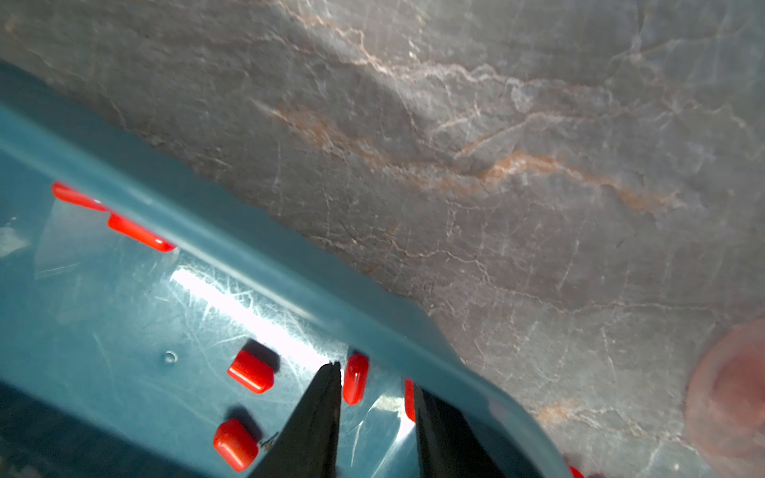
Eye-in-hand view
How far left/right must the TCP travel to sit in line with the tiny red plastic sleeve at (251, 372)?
Close to 5.1 centimetres left.
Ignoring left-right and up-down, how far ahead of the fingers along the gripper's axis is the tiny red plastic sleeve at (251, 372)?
Approx. 0.9 centimetres.
